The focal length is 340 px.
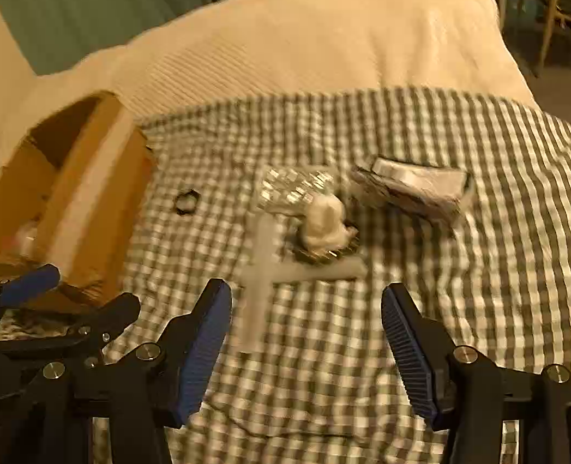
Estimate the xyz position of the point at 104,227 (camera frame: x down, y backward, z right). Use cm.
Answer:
(-0.1, -35.9, -21.5)

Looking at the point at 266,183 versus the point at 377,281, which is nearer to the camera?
the point at 377,281

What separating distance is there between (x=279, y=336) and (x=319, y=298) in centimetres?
5.2

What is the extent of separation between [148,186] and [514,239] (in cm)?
46.3

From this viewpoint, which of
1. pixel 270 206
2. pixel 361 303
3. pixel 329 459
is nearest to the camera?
pixel 329 459

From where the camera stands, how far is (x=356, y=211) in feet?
1.157

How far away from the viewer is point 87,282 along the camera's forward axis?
319 mm

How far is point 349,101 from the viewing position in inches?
16.86

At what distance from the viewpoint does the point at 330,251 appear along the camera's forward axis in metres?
0.329

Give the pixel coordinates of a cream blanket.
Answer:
(334,42)

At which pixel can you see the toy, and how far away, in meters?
(324, 220), 0.318 meters

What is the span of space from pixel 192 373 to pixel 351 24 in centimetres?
56.6

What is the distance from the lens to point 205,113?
504 mm

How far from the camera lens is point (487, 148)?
317 millimetres

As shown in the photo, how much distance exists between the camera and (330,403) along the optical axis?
0.262 meters

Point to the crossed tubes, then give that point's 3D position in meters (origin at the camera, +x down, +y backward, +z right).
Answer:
[260, 276], at (0.046, -0.344, -0.025)

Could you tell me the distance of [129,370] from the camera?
7.2cm

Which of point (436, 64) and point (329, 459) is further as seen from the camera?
point (436, 64)

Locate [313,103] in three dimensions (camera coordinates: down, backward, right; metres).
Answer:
(-0.182, -0.451, 0.039)
